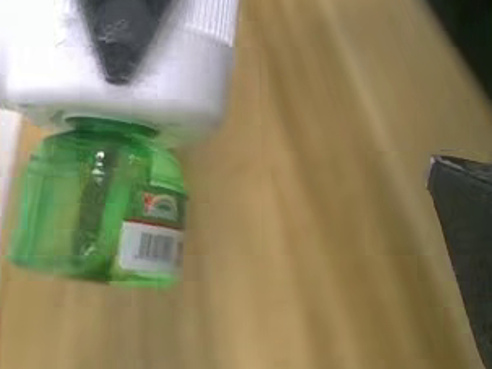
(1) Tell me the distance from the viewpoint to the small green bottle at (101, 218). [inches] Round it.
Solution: Depth: 4 in.
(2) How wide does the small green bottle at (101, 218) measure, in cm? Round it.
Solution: Roughly 3 cm.
